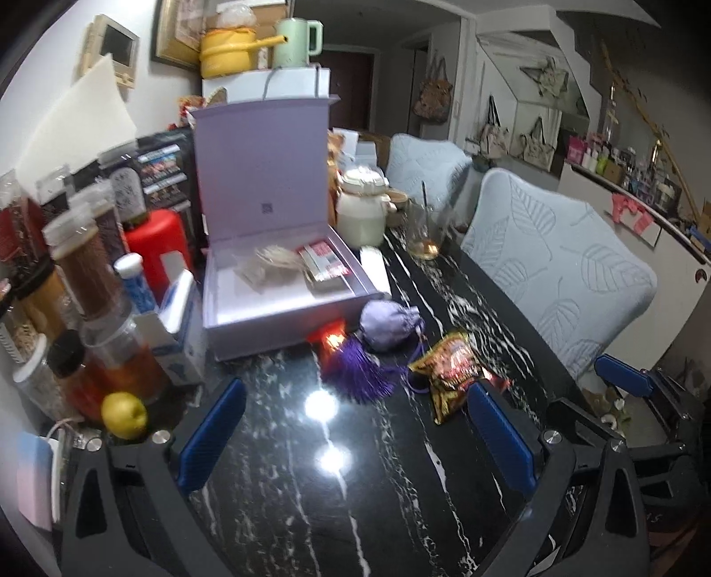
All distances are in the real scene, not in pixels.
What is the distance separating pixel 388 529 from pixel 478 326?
0.314 metres

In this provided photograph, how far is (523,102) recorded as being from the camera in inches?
60.27

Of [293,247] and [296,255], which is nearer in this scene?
[296,255]

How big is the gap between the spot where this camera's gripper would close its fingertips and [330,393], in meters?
0.179

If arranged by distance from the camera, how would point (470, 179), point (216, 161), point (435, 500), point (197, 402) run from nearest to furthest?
point (435, 500)
point (197, 402)
point (216, 161)
point (470, 179)

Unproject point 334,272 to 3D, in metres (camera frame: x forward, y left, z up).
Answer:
(0.415, 0.029, 0.043)

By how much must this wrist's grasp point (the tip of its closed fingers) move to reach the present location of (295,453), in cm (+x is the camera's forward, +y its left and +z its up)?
(10.4, 5.7, -11.6)

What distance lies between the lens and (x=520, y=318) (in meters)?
0.412

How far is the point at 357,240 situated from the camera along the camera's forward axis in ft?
1.666

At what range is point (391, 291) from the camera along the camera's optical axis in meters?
0.441

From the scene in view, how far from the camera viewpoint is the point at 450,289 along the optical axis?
458mm

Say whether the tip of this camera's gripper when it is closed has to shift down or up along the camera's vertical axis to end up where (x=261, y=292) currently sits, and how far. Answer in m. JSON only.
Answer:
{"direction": "up", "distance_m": 0.048}

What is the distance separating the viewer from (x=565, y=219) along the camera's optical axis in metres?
0.406

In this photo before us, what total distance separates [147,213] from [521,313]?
61.2 cm

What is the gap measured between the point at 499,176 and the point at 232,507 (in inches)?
28.05

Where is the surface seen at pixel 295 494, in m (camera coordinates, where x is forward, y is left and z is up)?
(0.201, 0.054, -0.179)

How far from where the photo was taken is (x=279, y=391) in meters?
0.289

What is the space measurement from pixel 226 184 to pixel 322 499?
1.488 feet

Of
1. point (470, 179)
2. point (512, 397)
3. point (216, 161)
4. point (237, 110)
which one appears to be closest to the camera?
point (512, 397)

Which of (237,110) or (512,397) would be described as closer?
(512,397)

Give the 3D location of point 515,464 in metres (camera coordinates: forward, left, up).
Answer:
(0.062, -0.050, -0.050)

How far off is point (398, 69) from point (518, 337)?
3585mm

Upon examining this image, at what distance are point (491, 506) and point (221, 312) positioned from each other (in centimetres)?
42.7

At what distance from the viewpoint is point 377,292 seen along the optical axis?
0.347m

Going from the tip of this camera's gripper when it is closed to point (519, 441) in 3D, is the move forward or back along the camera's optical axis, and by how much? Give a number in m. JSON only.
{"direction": "back", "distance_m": 0.067}

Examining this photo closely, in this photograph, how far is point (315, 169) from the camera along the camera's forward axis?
1.411 ft
